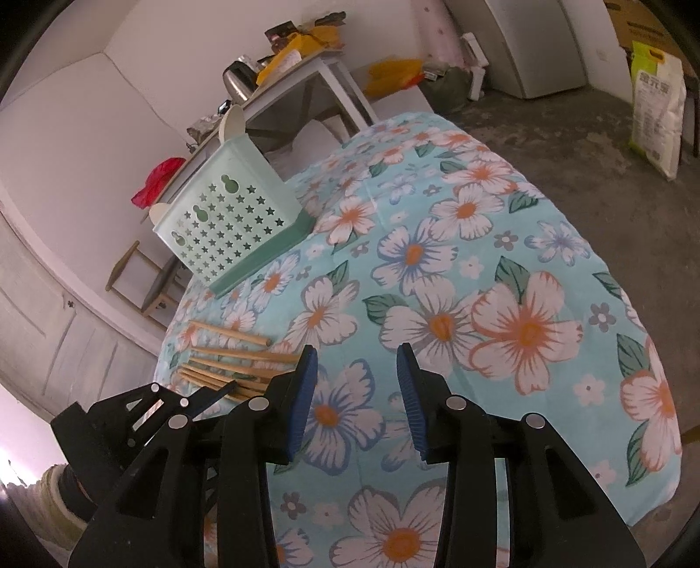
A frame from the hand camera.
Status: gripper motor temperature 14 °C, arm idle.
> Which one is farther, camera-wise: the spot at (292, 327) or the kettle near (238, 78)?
The kettle near (238, 78)
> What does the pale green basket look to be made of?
It looks like it's made of plastic.
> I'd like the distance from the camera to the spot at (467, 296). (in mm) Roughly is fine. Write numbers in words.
One hundred fifty millimetres
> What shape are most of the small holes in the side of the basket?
Most of them are star-shaped.
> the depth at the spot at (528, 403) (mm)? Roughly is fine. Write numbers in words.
Ninety-eight millimetres
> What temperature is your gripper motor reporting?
14 °C
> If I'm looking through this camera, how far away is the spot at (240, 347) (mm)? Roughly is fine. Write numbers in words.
Two hundred thirty-five millimetres
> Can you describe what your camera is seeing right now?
I see my open black gripper over a table with a flowered blue cloth, a pale green basket and some thin wooden sticks, with a cluttered room behind it.
